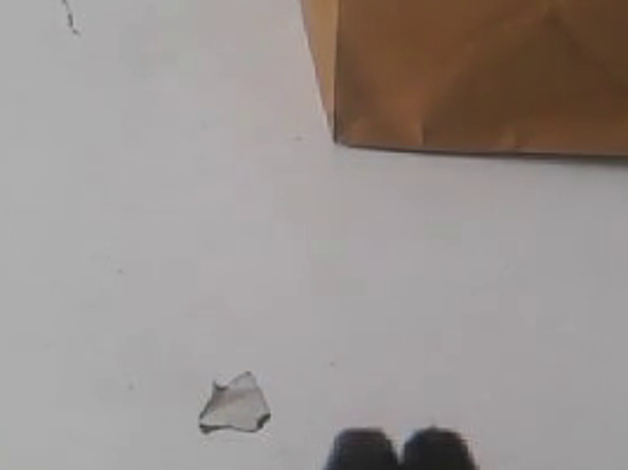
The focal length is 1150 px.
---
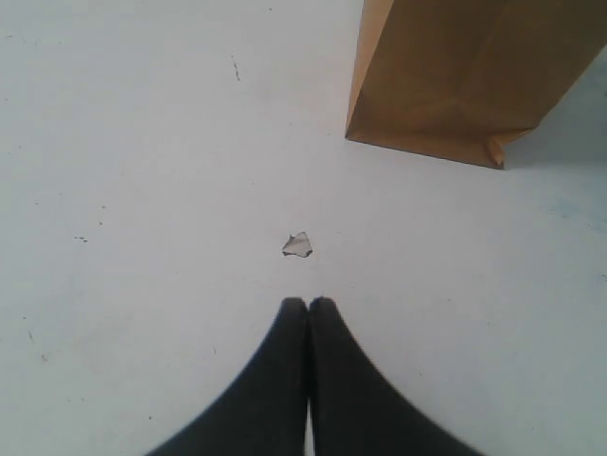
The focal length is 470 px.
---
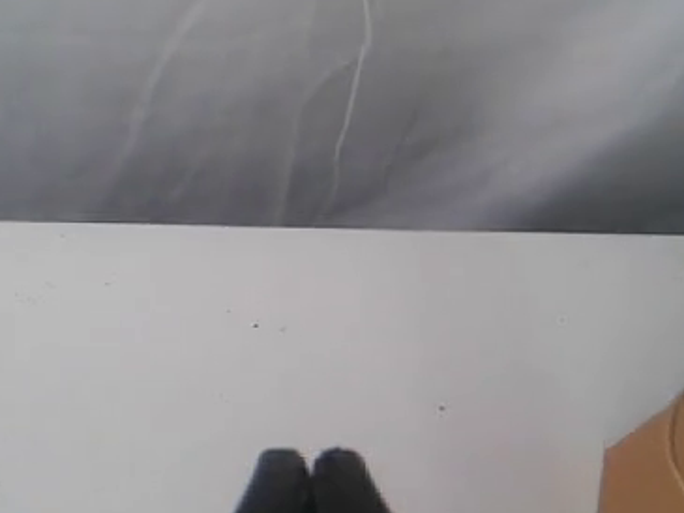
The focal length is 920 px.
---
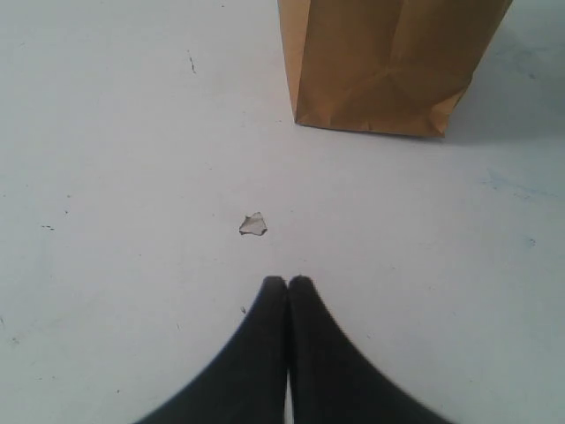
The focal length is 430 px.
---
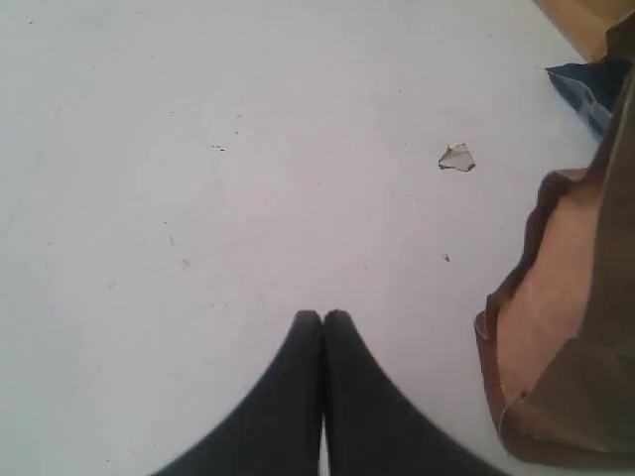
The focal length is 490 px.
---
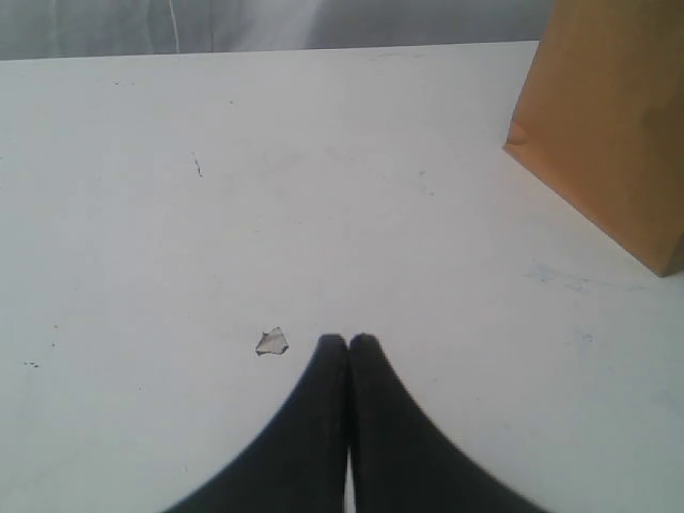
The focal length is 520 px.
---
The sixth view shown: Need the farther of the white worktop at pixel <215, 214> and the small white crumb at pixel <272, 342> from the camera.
white worktop

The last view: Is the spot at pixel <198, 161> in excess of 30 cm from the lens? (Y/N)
Y

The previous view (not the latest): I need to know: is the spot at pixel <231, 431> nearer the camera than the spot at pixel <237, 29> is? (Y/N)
Y

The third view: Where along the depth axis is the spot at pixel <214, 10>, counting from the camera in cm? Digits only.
59.4

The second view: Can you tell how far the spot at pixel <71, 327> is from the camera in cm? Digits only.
27.5

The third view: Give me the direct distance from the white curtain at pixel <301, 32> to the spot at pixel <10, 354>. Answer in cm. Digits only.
27.8

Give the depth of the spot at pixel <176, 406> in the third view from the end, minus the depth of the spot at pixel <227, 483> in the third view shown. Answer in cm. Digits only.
-48.0

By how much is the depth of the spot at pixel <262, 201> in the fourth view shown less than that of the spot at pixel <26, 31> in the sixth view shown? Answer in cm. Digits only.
28.6

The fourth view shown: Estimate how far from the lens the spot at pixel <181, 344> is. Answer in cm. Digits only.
26.4

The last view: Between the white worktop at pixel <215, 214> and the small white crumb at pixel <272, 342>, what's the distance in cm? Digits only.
14.8

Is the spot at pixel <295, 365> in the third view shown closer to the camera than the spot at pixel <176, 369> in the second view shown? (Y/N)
N

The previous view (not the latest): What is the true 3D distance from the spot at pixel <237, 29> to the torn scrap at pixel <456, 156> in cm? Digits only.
19.5

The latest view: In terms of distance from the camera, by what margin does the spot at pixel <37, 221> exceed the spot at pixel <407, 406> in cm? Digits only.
33.2

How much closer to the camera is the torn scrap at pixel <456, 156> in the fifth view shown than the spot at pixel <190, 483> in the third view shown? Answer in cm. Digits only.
24.5

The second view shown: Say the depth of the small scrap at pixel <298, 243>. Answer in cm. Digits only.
33.6

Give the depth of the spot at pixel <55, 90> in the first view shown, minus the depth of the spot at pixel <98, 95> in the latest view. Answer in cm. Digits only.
-13.0

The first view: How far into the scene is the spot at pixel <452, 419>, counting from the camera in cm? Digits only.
35.3

